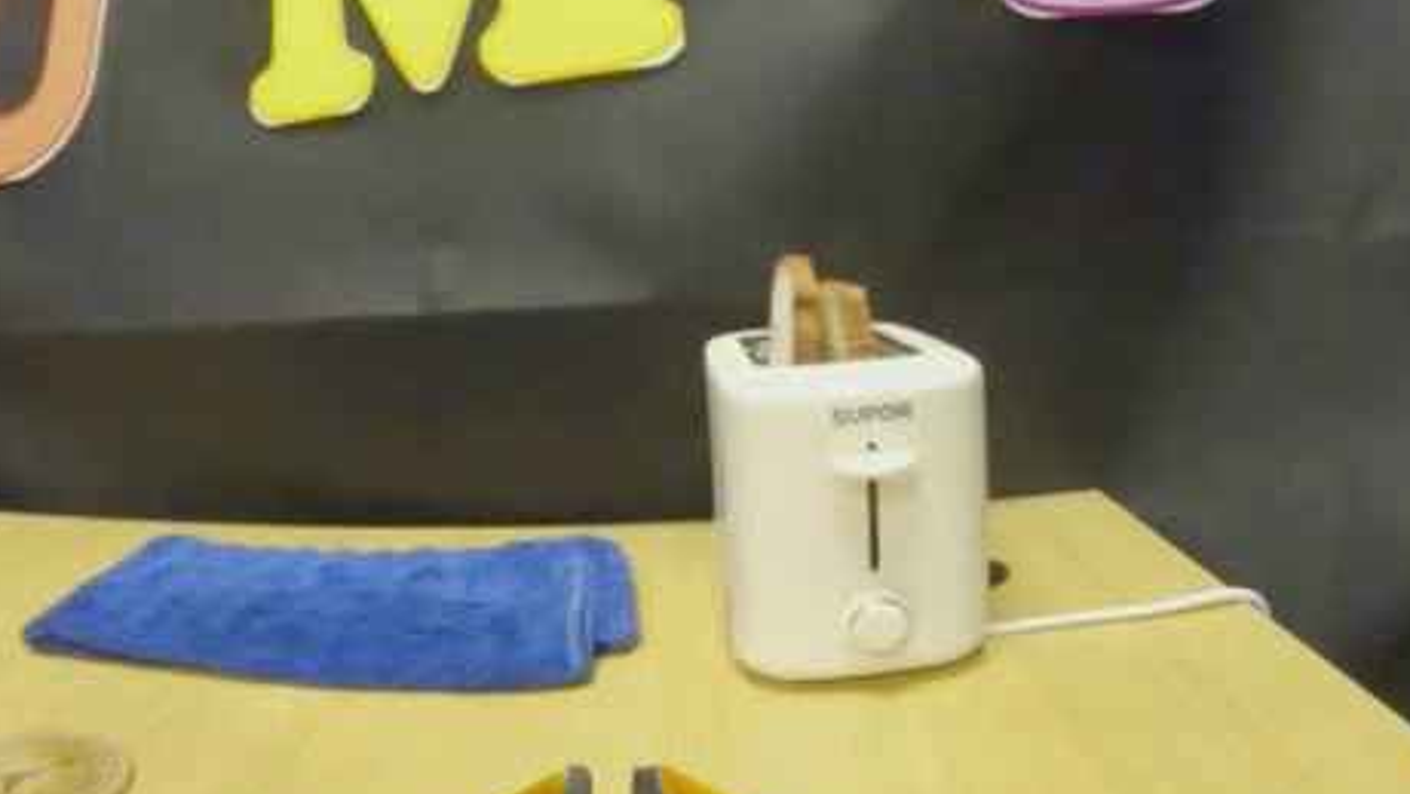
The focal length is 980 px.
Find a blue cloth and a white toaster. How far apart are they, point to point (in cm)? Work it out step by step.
Blue cloth: at (455, 617), depth ≈ 51.5 cm
White toaster: at (850, 488), depth ≈ 41.3 cm
Difference in the image plane ≈ 21.6 cm
Depth difference = 51.5 - 41.3 = 10.2 cm
Distance = √(difference in the image plane² + depth difference²) = √(21.6² + 10.2²) = 23.9 cm
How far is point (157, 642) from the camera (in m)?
0.492
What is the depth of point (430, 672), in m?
0.468
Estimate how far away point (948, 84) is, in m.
0.576
